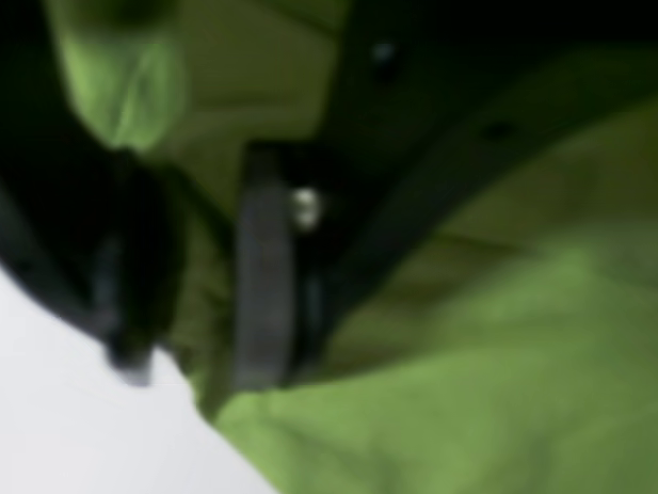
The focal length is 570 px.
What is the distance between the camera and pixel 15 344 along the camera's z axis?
0.099 metres

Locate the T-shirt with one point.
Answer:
(527, 420)

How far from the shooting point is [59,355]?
0.330ft

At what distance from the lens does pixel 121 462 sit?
102 mm

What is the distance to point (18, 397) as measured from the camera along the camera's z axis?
9.8cm
